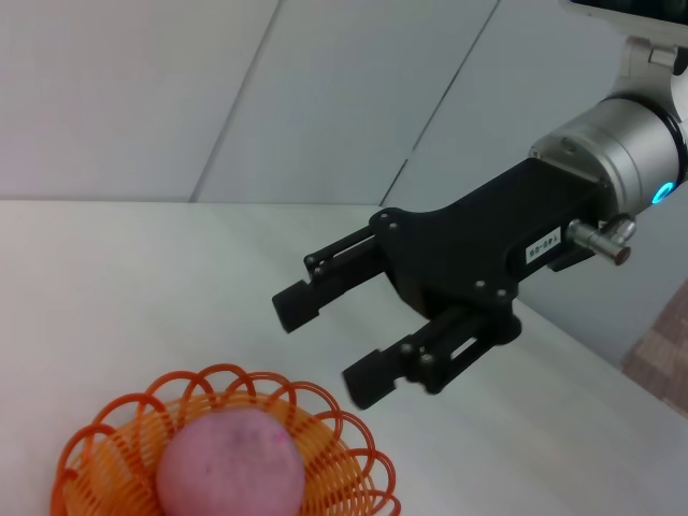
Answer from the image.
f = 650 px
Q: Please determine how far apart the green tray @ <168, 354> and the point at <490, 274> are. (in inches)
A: not found
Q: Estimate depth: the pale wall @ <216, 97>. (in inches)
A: 21.7 inches
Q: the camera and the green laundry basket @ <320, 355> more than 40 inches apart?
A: can't see any green laundry basket
